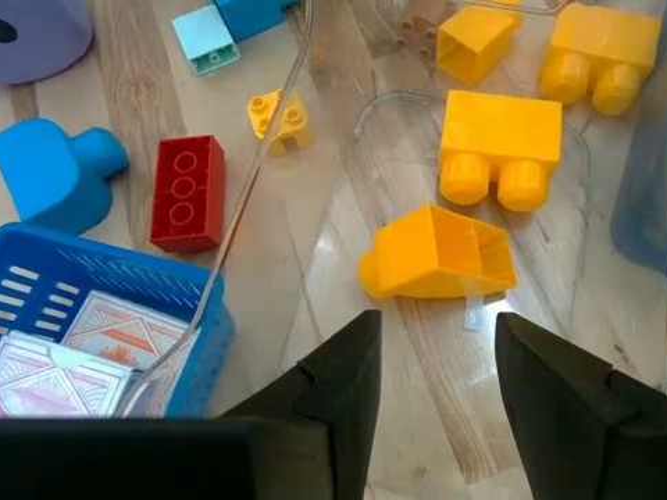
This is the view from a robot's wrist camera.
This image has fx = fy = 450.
Which way is the small blue basket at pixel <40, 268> from the fingertips, left or right, and how far? Tell me briefly.
Probably 18.8 centimeters left.

Quick check: fingertips to the small blue basket, along the approach axis, how far? Answer in a sentence.
The small blue basket is 10.9 centimeters ahead.

How much more must the gripper move forward for its fingers to be level with the hollow yellow plastic brick at pixel <439, 257>? Tell me briefly.
8.9 centimeters or so.

Gripper aimed at the hollow yellow plastic brick at pixel <439, 257>, within 3 centimeters? Yes or no?
Yes

